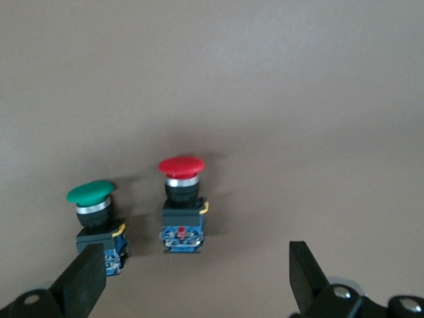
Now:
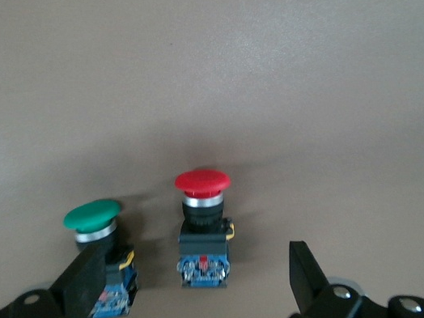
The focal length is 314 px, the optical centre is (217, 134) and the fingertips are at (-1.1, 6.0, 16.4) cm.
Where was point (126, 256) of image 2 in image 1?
[118, 227]
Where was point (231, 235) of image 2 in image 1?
[205, 210]
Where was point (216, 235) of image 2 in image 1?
[192, 210]
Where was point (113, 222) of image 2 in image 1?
[108, 199]
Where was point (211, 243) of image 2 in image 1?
[188, 217]
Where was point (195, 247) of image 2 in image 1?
[174, 219]
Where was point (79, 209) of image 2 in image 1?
[80, 188]
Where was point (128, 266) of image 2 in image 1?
[119, 235]
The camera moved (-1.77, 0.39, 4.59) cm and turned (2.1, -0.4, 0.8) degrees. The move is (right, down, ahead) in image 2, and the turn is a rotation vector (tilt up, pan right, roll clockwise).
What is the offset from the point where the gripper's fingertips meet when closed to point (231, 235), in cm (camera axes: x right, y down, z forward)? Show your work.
In image 1: (205, 210)
Lens distortion: small
Corrected for the turn = (205, 210) rotated by (-2.1, 0.4, -0.8) degrees = (208, 222)
Shift in x = 208 − 231 = -23 px
Pixels from centre = 208 − 217 = -9 px
Depth = (focal length × move right − pixels from centre × move ahead) ÷ shift = (314 × (-1.77) − (-9) × 4.59) ÷ (-23) = (-555.78 − (-41.31)) ÷ (-23) = -514.47 ÷ (-23) = 22.4 cm
Right of the camera = (x − centre x) × depth ÷ focal length = (231 − 217) × 22.4 ÷ 314 = 1.0 cm
Down from the camera = (y − centre y) × depth ÷ focal length = (235 − 134) × 22.4 ÷ 314 = 7.2 cm
Offset = (right, down, depth) − fingertips = (1.0, 7.2, 22.4) − (-1.1, 6.0, 16.4) = (2.1, 1.2, 6.0) cm
Between the fingers? no
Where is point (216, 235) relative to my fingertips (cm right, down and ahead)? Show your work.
In image 1: (192, 210)
Lens distortion: small
Corrected for the turn = (192, 210) rotated by (-2.1, 0.4, -0.8) degrees = (195, 223)
Shift in x = 195 − 216 = -21 px
Pixels from centre = 195 − 217 = -22 px
Depth = (focal length × move right − pixels from centre × move ahead) ÷ shift = (314 × (-1.77) − (-22) × 4.59) ÷ (-21) = (-555.78 − (-100.98)) ÷ (-21) = -454.8 ÷ (-21) = 21.7 cm
Right of the camera = (x − centre x) × depth ÷ focal length = (216 − 217) × 21.7 ÷ 314 = -0.1 cm
Down from the camera = (y − centre y) × depth ÷ focal length = (235 − 134) × 21.7 ÷ 314 = 7.0 cm
Offset = (right, down, depth) − fingertips = (-0.1, 7.0, 21.7) − (-1.1, 6.0, 16.4) = (1.0, 1.0, 5.3) cm
Between the fingers? no
